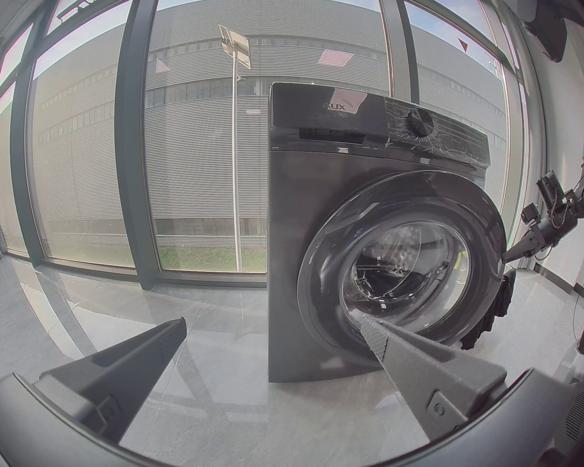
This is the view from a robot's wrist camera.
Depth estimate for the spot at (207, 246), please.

Roughly 1016 mm.

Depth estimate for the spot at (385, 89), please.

Roughly 829 mm.

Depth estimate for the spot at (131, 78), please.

Roughly 552 mm.

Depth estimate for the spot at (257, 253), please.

Roughly 1065 mm.

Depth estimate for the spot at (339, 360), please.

Roughly 512 mm.

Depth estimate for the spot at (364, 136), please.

Roughly 297 mm.

